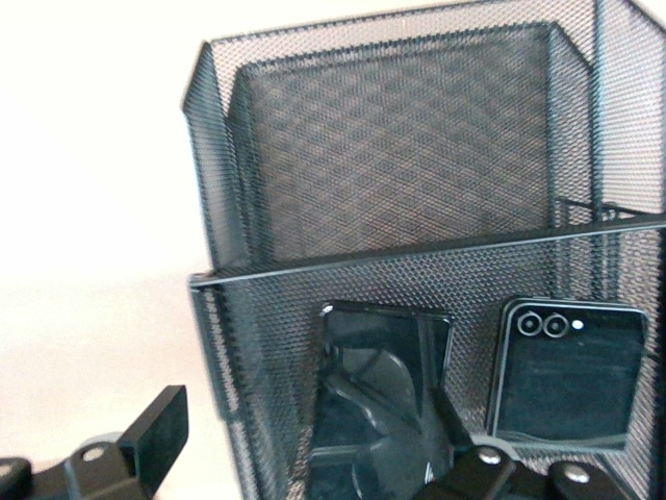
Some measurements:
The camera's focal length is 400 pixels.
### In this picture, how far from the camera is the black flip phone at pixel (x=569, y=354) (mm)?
209mm

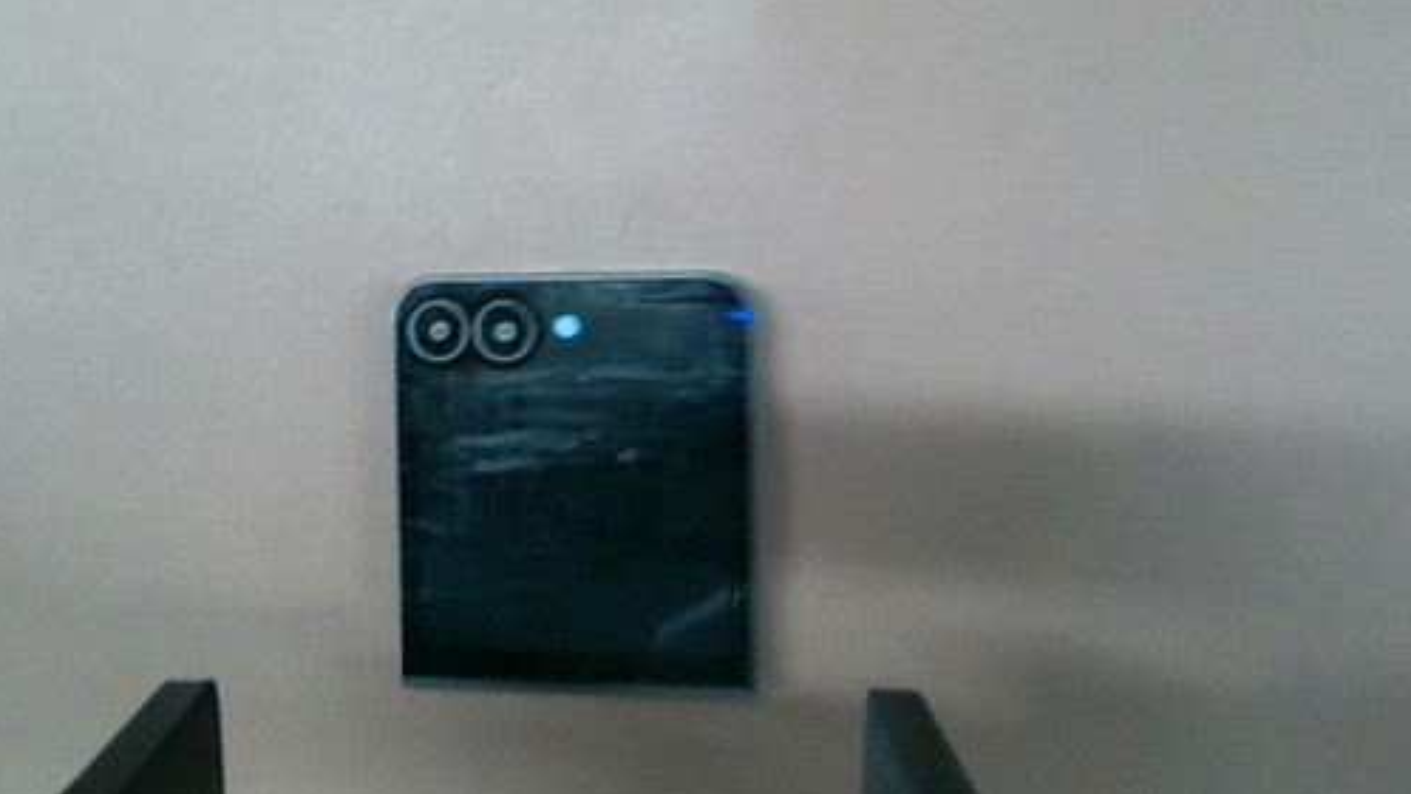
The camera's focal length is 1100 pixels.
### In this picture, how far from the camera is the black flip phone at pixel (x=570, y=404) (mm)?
219mm

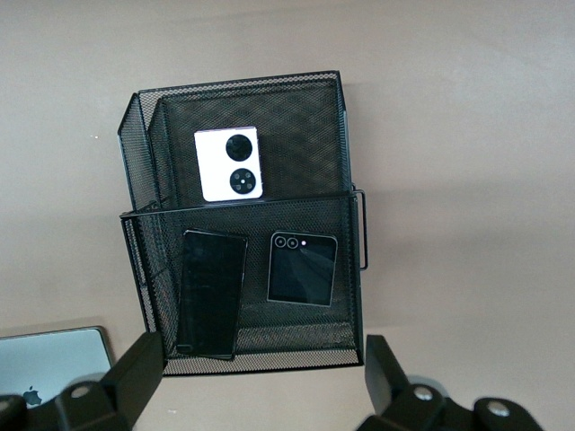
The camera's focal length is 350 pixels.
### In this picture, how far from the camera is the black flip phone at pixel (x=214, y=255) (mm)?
391mm

